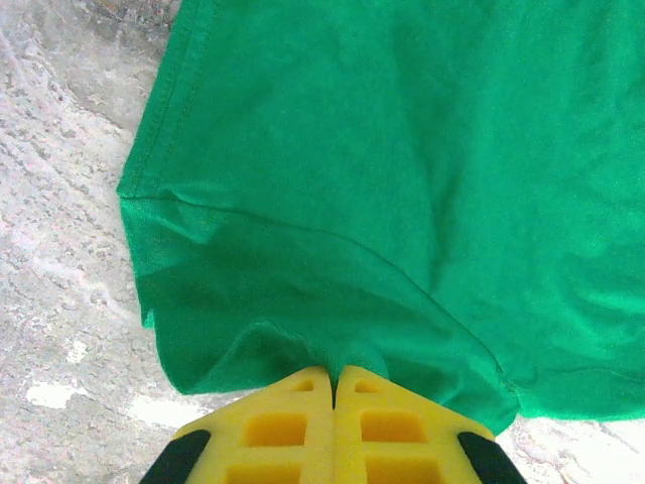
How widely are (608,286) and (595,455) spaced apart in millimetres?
103

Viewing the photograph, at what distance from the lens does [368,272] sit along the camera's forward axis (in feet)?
0.539

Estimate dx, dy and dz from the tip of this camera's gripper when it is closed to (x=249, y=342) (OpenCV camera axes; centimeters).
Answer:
(-2.8, 0.0, 4.4)

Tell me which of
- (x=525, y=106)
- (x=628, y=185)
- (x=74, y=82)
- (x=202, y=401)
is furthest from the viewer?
(x=628, y=185)

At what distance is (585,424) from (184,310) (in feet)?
0.738

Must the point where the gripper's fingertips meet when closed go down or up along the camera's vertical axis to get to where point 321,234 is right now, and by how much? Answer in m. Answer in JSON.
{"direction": "up", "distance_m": 0.038}

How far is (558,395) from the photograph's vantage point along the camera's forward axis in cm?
20.0

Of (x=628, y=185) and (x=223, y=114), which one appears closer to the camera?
(x=223, y=114)

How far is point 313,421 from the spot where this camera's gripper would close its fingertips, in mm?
27

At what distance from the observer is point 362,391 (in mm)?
79

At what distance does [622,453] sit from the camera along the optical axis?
23.1 centimetres

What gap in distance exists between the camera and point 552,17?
0.176 m

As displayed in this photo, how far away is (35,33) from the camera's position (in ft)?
0.414

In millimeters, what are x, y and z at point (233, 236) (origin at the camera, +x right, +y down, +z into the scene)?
(-35, -2, 148)

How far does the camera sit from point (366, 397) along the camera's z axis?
7.4cm

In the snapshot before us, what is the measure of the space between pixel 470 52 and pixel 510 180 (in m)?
0.059

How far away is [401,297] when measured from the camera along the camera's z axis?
0.169 metres

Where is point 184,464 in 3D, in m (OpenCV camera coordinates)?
(-0.020, 0.031, 0.055)

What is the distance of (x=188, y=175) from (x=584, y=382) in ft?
0.713

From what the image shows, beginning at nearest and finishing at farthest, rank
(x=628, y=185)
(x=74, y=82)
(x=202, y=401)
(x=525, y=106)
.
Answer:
(x=74, y=82) < (x=202, y=401) < (x=525, y=106) < (x=628, y=185)

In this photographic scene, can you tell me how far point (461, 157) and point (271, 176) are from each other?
0.264 ft

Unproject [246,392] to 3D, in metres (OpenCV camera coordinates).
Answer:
(-0.032, 0.060, 0.157)

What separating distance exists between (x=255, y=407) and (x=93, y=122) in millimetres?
116

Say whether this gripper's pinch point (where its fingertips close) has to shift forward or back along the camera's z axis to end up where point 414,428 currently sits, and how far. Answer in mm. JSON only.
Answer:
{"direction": "back", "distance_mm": 24}

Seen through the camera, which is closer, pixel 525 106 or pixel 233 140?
pixel 233 140

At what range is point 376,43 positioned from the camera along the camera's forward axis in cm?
15.5
